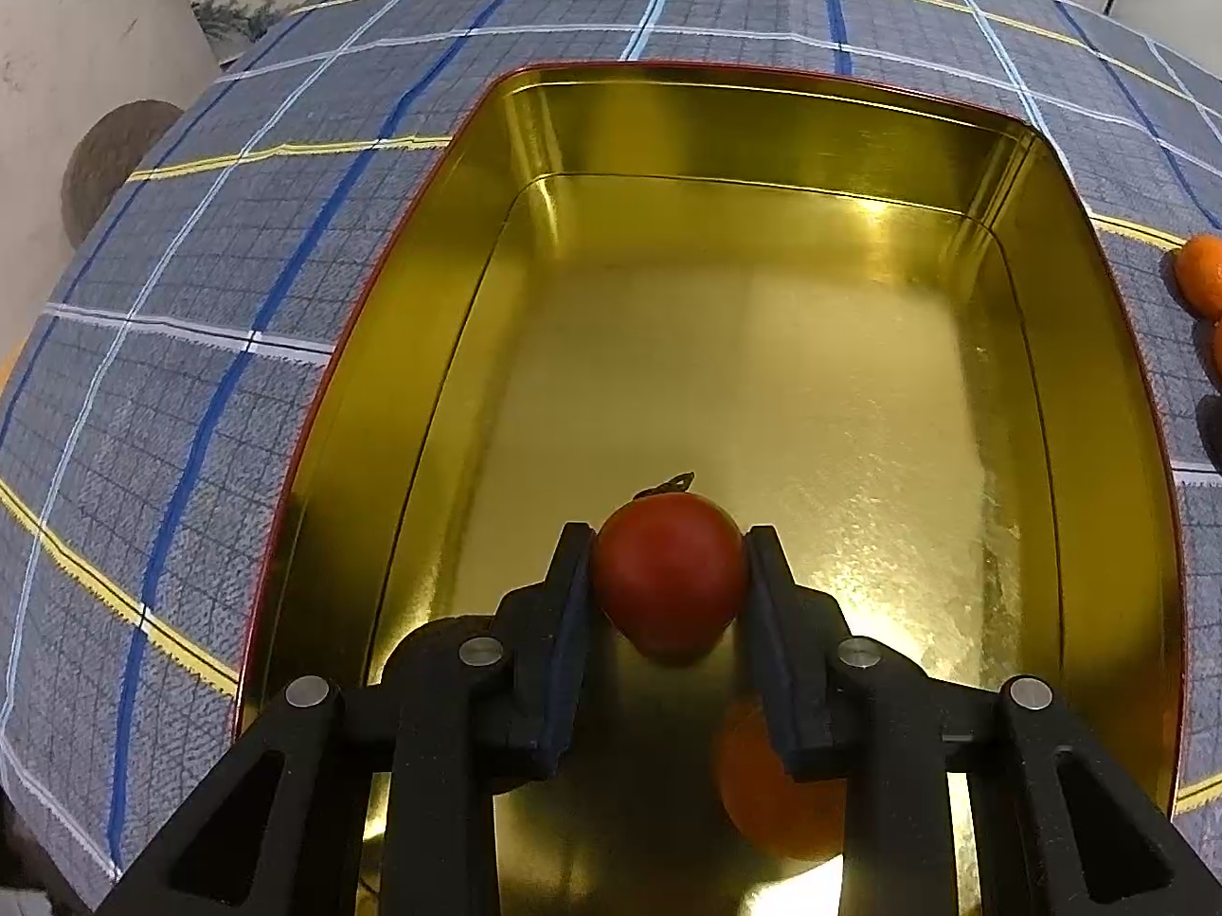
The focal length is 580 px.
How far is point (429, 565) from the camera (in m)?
0.134
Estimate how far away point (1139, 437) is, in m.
0.097
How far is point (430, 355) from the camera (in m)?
0.146
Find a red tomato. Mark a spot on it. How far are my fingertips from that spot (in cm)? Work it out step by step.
Where the fingertips would meet: at (663, 539), depth: about 13.1 cm
Red tomato: at (671, 575), depth: about 10.0 cm
Forward = object depth - fingertip depth = 10.0 - 13.1 = -3.1 cm
Right of the fingertips: about 0.1 cm
Down from the fingertips: about -0.1 cm
Distance = sqrt(forward^2 + right^2 + down^2) = sqrt((-3.1)^2 + 0.1^2 + (-0.1)^2) = 3.1 cm
